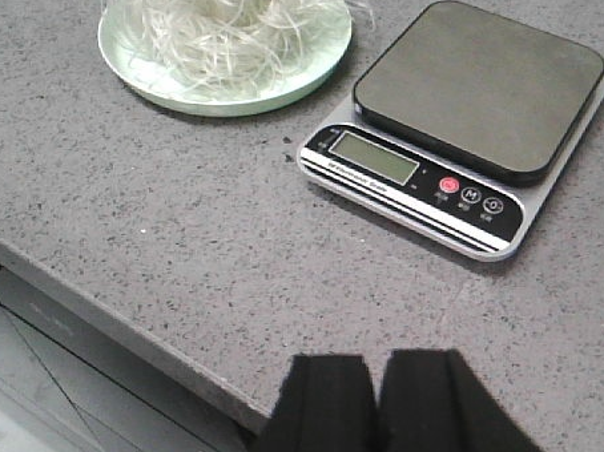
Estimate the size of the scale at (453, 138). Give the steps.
Physical span ≈ 14.0 cm
Edges: (370, 69), (558, 175)
Span in pixels = √((558 − 370)² + (175 − 69)²) = 216 px
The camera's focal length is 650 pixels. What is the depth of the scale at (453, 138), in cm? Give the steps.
Distance from the camera = focal length × physical span / span in pixels = 650 × 14.0 / 216 = 42.1 cm
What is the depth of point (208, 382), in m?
0.335
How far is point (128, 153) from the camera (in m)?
0.430
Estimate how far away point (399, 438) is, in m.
0.089
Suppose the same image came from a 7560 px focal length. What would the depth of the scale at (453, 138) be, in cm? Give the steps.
Distance from the camera = focal length × physical span / span in pixels = 7560 × 14.0 / 216 = 490.0 cm
